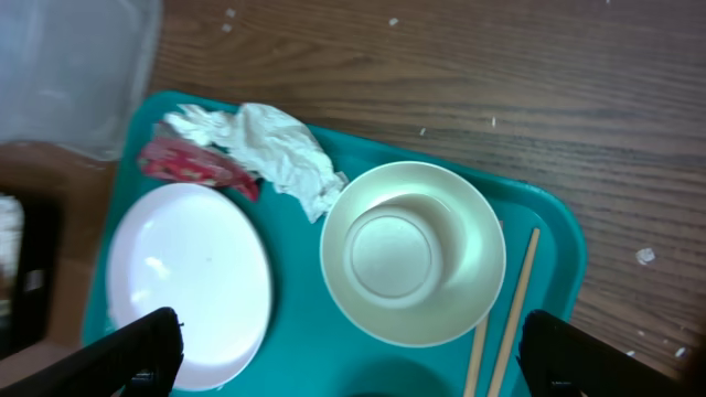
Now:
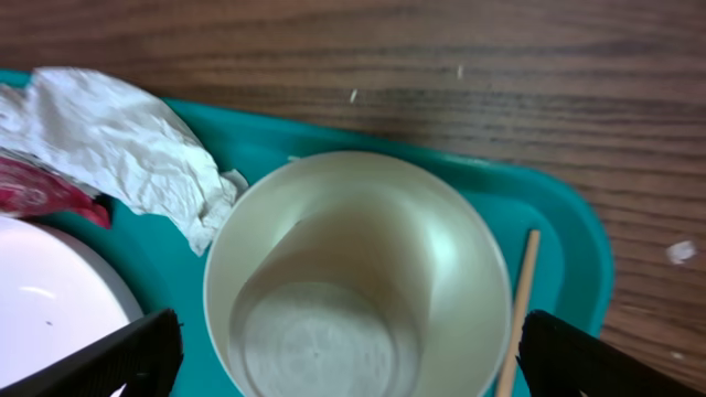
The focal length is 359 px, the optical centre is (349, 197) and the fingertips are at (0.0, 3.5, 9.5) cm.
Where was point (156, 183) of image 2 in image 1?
[296, 173]
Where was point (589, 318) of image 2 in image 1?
[568, 294]
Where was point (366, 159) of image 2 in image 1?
[426, 168]
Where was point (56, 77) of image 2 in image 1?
[252, 108]
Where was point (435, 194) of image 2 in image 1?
[468, 195]
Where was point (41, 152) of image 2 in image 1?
[241, 148]
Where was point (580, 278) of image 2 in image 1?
[566, 264]
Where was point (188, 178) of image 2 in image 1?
[314, 172]
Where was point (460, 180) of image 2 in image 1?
[487, 190]
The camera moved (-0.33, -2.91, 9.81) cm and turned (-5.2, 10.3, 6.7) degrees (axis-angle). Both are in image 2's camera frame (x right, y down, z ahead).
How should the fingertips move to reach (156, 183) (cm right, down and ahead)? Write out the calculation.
Match in image 1: (296, 173)
Lens distortion: small
Without the rotation = (296, 173) rotated by (5.2, -10.3, -6.7) degrees = (222, 149)
Disparity in x = 222 - 156 = 66 px
Pixels from centre = 222 - 349 = -127 px
Depth = (focal length * move right - pixels from centre * move ahead) / disparity = (359 * (-0.33) - (-127) * 9.81) / 66 = (-118.47 - (-1245.87)) / 66 = 1127.4 / 66 = 17.1 cm
Right of the camera = (x - centre x) * depth / focal length = (156 - 349) * 17.1 / 359 = -9.2 cm
Down from the camera = (y - centre y) * depth / focal length = (183 - 197) * 17.1 / 359 = -0.7 cm
Offset = (right, down, depth) - fingertips = (-9.2, -0.7, 17.1) - (0.0, 3.5, 9.5) = (-9.2, -4.2, 7.6) cm
If I closed now, would that point be between the fingertips? no
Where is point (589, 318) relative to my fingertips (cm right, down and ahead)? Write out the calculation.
Match in image 1: (568, 294)
Lens distortion: small
Without the rotation = (568, 294) rotated by (5.2, -10.3, -6.7) degrees = (492, 233)
Disparity in x = 492 - 589 = -97 px
Pixels from centre = 492 - 349 = 143 px
Depth = (focal length * move right - pixels from centre * move ahead) / disparity = (359 * (-0.33) - 143 * 9.81) / (-97) = (-118.47 - 1402.83) / (-97) = -1521.3 / (-97) = 15.7 cm
Right of the camera ≈ 10.6 cm
Down from the camera ≈ 5.4 cm
Offset = (right, down, depth) - fingertips = (10.6, 5.4, 15.7) - (0.0, 3.5, 9.5) = (10.6, 1.9, 6.2) cm
If I closed now, would that point be between the fingertips? no
